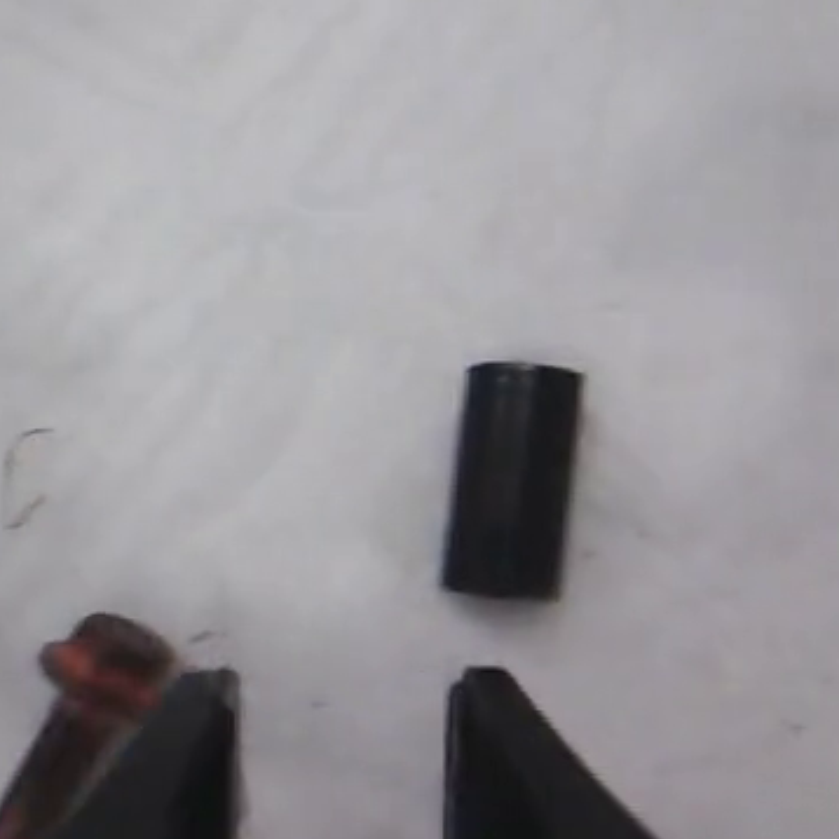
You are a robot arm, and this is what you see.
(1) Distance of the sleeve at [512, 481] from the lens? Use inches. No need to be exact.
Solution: Approx. 7 in.
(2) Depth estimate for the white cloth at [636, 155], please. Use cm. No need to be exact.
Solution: Approx. 18 cm.
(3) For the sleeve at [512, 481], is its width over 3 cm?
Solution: No.
